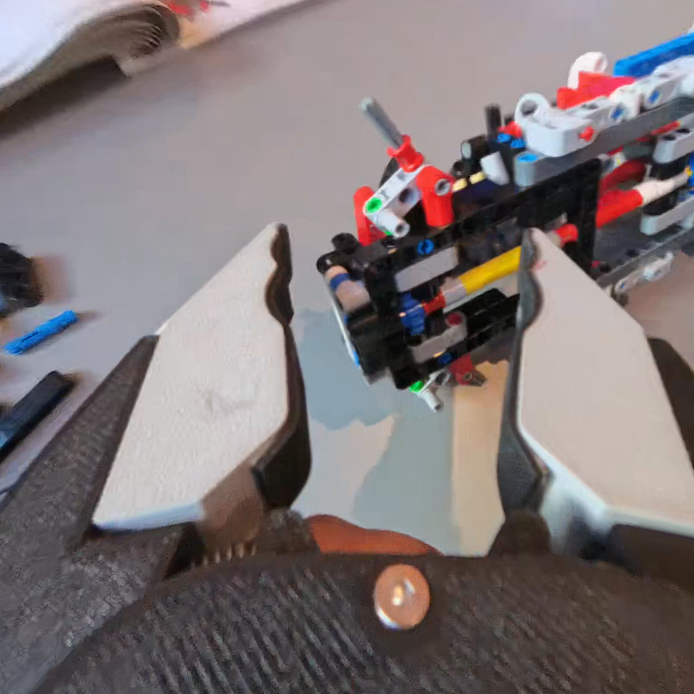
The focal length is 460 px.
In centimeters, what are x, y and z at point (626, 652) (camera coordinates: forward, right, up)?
(4.8, 2.8, -2.9)

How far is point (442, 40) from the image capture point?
0.828ft

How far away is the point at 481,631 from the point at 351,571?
15 mm

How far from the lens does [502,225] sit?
13.5 cm

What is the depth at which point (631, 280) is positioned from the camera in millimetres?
180

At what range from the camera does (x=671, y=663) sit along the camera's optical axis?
0.047 metres

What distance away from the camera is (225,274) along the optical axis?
11.0 centimetres

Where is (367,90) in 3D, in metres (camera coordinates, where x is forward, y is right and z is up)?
(0.240, 0.012, 0.145)

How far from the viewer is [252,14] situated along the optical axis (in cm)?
24.5

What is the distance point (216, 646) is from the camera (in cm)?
5.4

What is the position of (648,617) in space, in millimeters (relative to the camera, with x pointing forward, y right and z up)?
(50, 32, -27)

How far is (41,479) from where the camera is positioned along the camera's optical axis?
0.247ft

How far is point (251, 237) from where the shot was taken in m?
0.215
